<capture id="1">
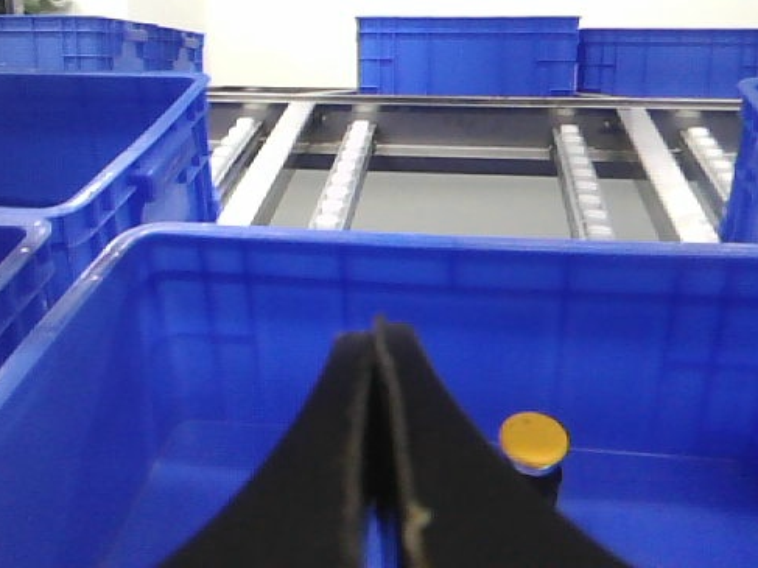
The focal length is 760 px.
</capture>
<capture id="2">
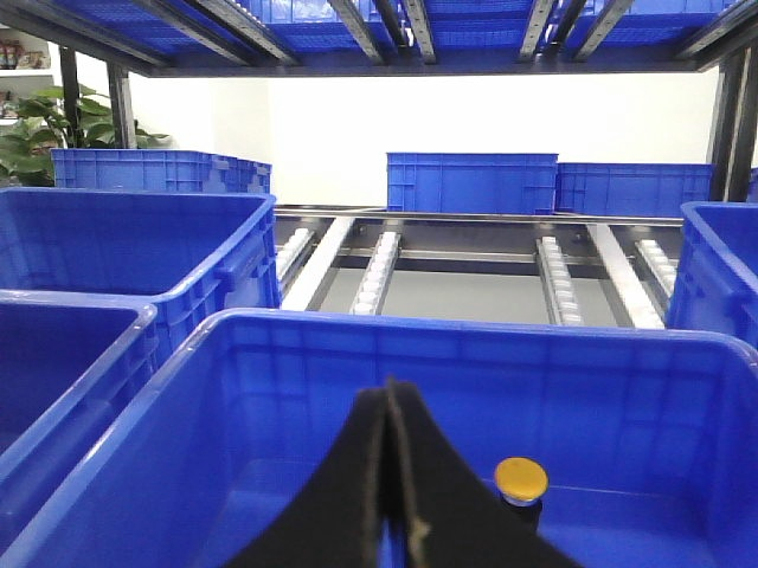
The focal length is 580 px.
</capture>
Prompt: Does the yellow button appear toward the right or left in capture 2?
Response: Right

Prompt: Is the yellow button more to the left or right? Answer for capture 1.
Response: Right

